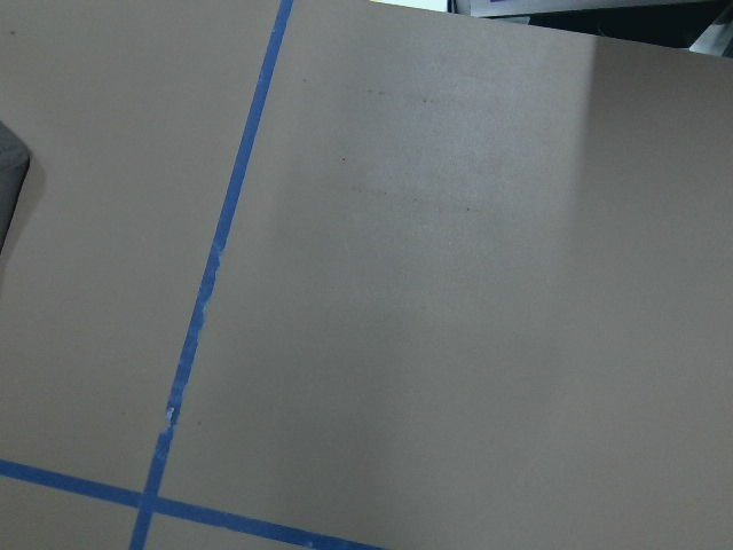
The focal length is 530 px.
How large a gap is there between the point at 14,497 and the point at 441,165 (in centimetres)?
38.1

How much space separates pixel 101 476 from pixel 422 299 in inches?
9.92

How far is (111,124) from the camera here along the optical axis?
415 millimetres

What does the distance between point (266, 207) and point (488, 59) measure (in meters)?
0.21

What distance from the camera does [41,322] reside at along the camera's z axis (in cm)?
38.4

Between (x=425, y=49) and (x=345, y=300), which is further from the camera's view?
(x=425, y=49)

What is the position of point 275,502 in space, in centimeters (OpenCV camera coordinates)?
(-6.2, 15.3, 35.4)

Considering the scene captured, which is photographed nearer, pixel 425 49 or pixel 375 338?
pixel 375 338

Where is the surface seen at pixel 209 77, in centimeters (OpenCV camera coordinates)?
(-12.6, -15.5, 42.0)

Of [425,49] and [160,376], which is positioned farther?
[425,49]

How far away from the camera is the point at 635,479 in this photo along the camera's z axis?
0.35m

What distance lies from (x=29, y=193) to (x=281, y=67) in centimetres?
21.7

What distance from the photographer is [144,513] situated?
13.99 inches

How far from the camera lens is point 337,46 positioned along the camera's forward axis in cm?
42.2

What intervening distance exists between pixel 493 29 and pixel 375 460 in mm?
340

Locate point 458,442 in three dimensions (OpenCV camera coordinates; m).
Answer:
(0.061, 0.115, 0.359)

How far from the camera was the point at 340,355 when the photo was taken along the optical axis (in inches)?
14.68

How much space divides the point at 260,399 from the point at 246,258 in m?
0.10

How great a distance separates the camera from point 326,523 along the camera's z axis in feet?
1.15

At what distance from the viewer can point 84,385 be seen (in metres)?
0.37

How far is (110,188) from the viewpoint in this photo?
1.325ft
